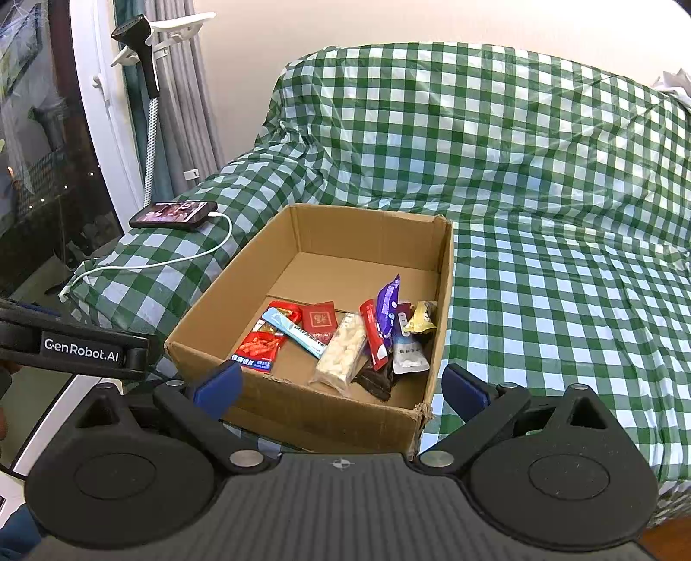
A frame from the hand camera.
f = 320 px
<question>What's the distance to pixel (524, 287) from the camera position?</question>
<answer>Approximately 525 millimeters.</answer>
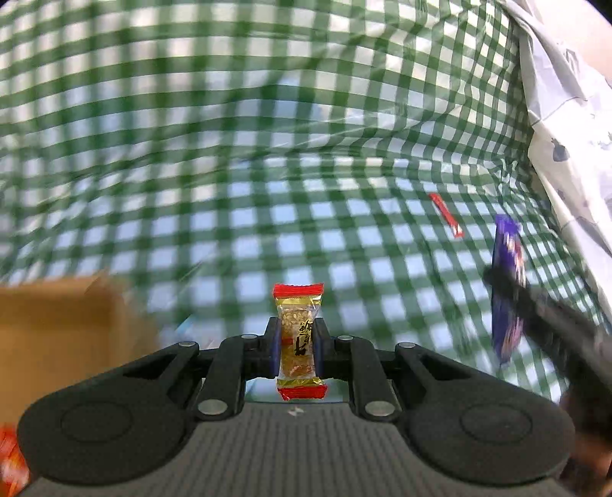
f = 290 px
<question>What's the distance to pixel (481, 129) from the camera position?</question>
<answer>Approximately 521 millimeters.</answer>
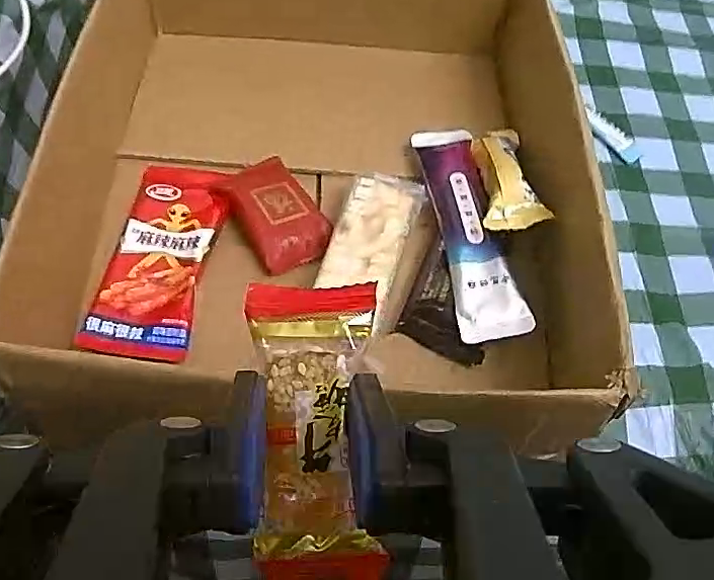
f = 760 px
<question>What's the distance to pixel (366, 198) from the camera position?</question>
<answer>Approximately 440 millimeters.</answer>
